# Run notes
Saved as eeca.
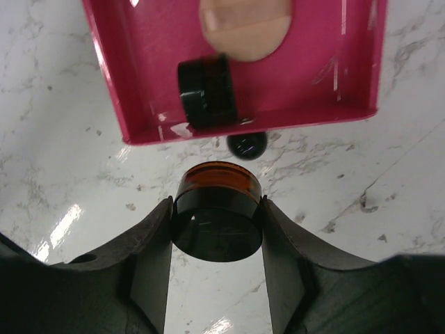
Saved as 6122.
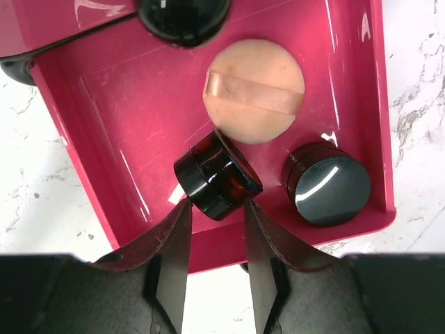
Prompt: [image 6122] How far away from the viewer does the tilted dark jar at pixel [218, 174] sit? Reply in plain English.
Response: The tilted dark jar at pixel [218, 174] is at a depth of 14.2 centimetres.

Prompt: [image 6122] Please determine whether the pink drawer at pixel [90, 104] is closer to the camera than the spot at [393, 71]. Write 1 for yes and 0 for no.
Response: 1

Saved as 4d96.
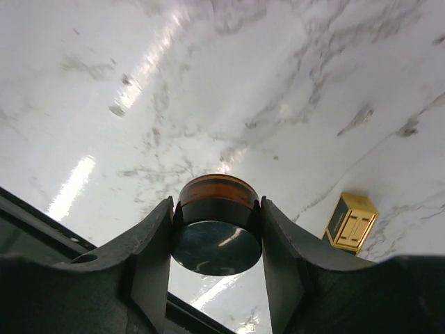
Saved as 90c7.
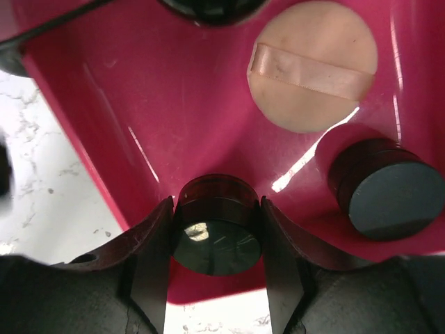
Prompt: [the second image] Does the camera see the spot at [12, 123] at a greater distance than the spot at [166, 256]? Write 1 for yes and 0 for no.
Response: 1

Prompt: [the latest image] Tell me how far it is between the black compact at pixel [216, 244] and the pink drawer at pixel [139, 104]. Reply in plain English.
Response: Measured in 3D, the distance from the black compact at pixel [216, 244] to the pink drawer at pixel [139, 104] is 8.3 centimetres.

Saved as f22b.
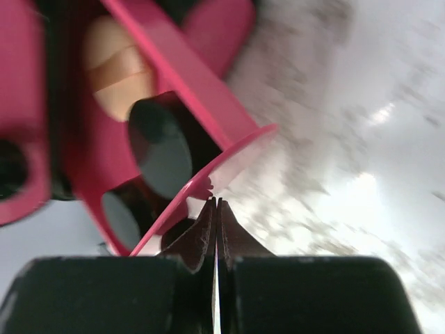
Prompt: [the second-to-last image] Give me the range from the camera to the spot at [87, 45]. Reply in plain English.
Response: The spot at [87, 45] sits 12.9 centimetres from the camera.

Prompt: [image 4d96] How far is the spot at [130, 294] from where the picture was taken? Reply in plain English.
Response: Seen from the camera, the spot at [130, 294] lies at a depth of 7.0 centimetres.

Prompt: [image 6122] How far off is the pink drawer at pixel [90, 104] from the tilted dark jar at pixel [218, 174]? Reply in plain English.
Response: The pink drawer at pixel [90, 104] lies at a distance from the tilted dark jar at pixel [218, 174] of about 8.8 centimetres.

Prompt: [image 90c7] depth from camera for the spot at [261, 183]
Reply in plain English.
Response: The spot at [261, 183] lies at roughly 16.7 centimetres from the camera.

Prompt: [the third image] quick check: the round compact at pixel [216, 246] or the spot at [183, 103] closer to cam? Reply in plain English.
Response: Of the spot at [183, 103] and the round compact at pixel [216, 246], the one nearer the lens is the round compact at pixel [216, 246].

